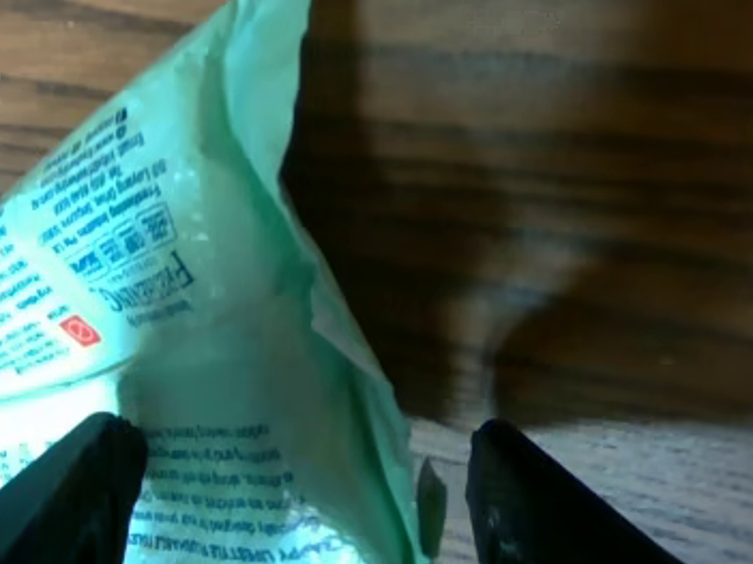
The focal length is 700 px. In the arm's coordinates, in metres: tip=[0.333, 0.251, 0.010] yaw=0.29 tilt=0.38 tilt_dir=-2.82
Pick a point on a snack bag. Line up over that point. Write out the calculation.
Snack bag: at (131, 299)
Going straight down, the gripper lands at: (303, 453)
Error right in the image ≈ -0.023 m
Error up in the image ≈ 0.021 m
Image right, in the arm's axes = (cos(yaw), sin(yaw)) = (cos(0.29), sin(0.29)) = (0.958, 0.286)
Image up, in the arm's axes = (-sin(yaw), cos(yaw)) = (-0.286, 0.958)
Move = error right × image right + error up × image up = -0.023 × (0.958, 0.286) + 0.021 × (-0.286, 0.958) = (-0.028, 0.014) m
Goal = tip + move = (0.333, 0.251) + (-0.028, 0.014) = (0.305, 0.265) m
Length of the move = √((-0.028)² + 0.014²) = 0.031 m
Lined up already (within 0.02 m)? 0.031 ≥ 0.02, so no
